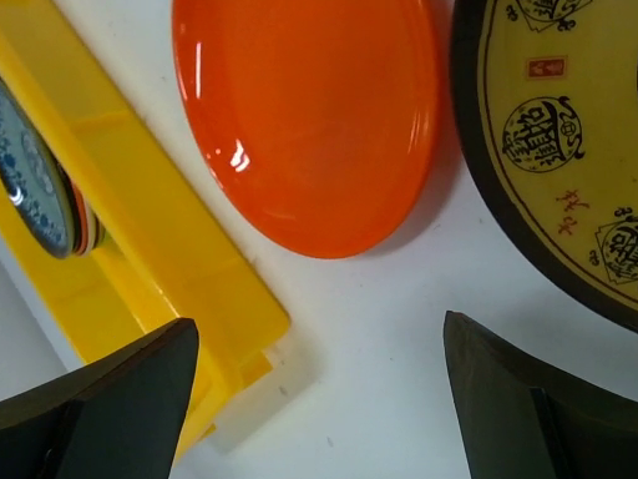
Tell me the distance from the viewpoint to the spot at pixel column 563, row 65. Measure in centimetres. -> 13.6cm
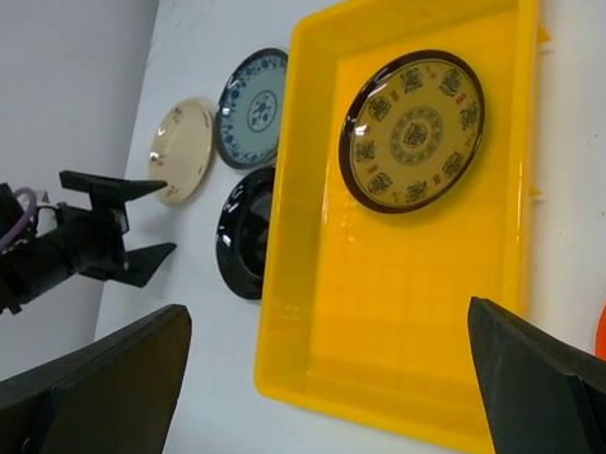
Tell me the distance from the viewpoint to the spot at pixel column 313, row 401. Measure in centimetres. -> 41.4cm
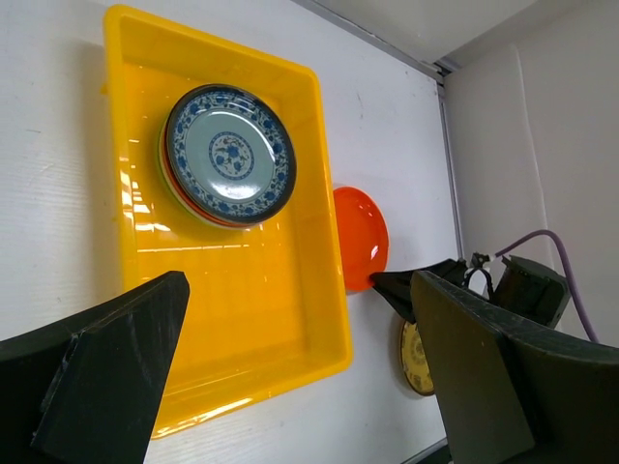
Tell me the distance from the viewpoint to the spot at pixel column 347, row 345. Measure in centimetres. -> 44.5cm
